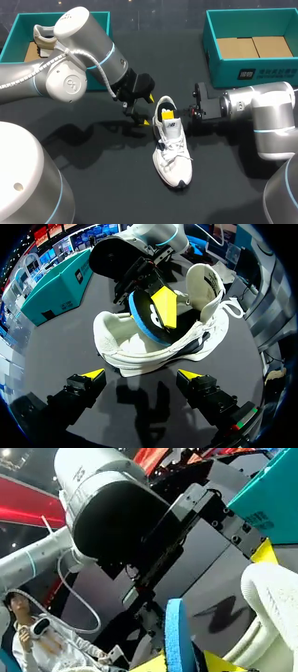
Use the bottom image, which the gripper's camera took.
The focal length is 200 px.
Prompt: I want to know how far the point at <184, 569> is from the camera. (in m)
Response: Approximately 2.592 m

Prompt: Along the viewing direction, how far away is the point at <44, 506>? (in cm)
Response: Approximately 564.5 cm

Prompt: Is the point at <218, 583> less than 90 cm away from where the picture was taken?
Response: Yes

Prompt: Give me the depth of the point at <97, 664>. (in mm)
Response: Approximately 1225 mm

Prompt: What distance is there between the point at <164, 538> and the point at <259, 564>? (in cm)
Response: Approximately 10.2 cm

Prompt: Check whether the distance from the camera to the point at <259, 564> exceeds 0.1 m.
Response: No

